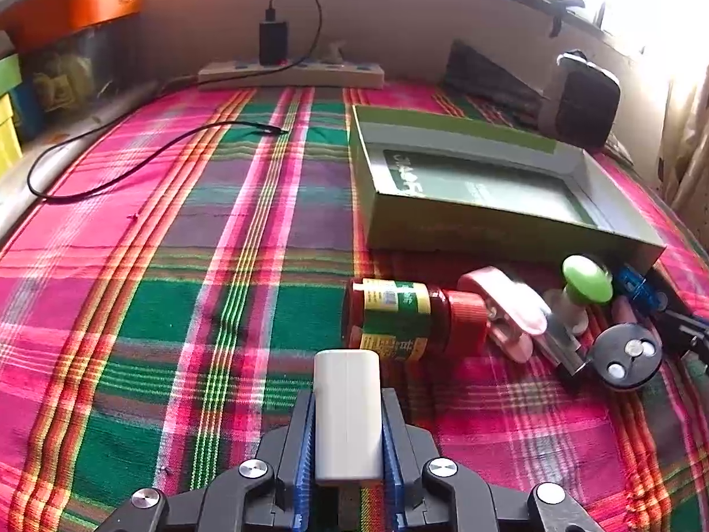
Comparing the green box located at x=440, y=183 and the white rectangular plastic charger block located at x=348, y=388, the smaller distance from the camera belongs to the white rectangular plastic charger block.
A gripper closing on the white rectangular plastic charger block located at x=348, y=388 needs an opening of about 0.019 m.
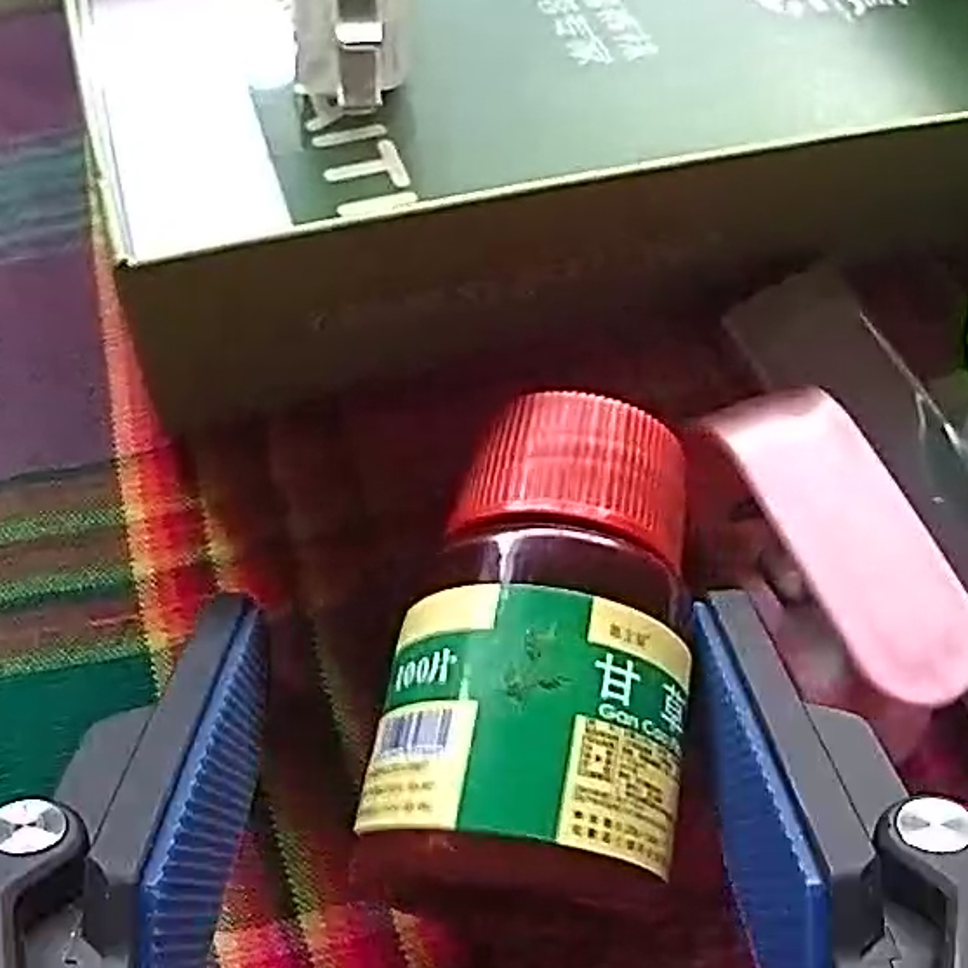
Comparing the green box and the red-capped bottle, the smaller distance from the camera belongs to the red-capped bottle.
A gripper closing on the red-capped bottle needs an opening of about 0.030 m.
